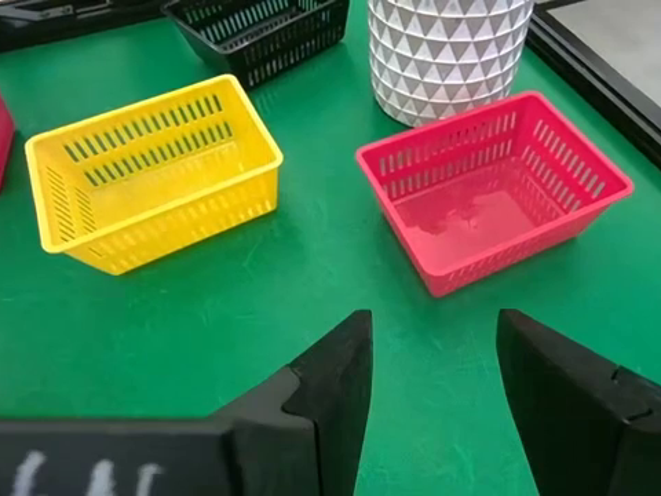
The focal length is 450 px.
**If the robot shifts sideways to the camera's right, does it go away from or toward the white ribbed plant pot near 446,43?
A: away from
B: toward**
B: toward

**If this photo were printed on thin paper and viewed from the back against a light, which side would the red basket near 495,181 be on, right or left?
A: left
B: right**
A: left

